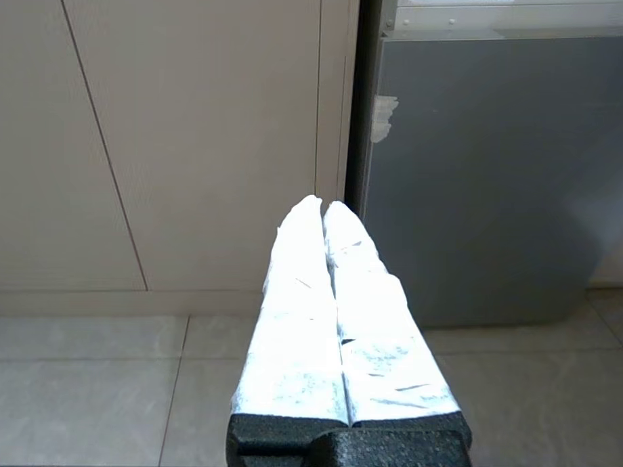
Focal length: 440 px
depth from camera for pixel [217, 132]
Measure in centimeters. About 92.5 cm.
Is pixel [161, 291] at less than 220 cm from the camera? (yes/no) Yes.
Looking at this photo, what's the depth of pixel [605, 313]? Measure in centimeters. About 133.5 cm.
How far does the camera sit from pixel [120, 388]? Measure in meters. About 1.089 m.
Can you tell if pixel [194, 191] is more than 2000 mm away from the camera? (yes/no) No.
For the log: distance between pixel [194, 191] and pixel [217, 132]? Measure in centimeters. About 16.2 cm.
